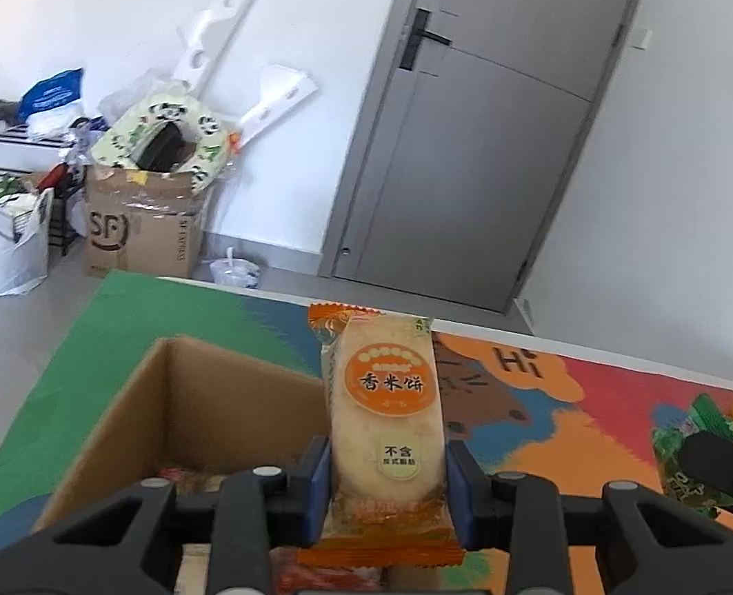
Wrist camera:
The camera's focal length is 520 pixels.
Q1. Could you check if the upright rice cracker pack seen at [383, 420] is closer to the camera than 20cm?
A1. yes

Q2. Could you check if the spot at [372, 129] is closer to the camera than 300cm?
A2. yes

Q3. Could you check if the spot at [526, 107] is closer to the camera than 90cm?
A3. no

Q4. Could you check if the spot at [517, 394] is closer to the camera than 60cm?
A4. yes

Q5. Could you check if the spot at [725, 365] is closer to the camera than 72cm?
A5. no

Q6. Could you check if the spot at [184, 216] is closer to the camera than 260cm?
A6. yes

